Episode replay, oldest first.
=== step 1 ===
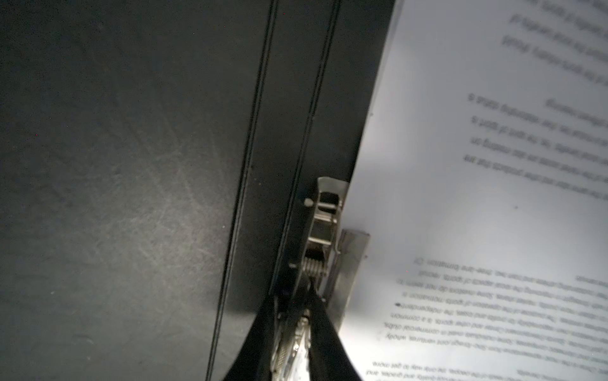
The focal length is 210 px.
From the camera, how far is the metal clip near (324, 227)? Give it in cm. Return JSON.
{"estimate_cm": 8.4}
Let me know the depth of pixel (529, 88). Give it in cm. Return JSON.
{"estimate_cm": 7.9}
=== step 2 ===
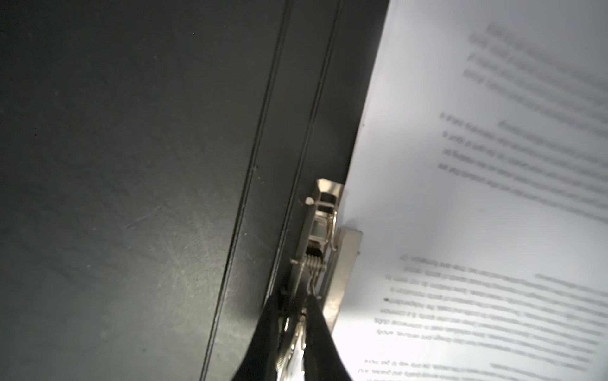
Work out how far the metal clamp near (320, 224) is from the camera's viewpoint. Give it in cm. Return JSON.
{"estimate_cm": 10.0}
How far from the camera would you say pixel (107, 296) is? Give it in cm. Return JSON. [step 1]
{"estimate_cm": 8.8}
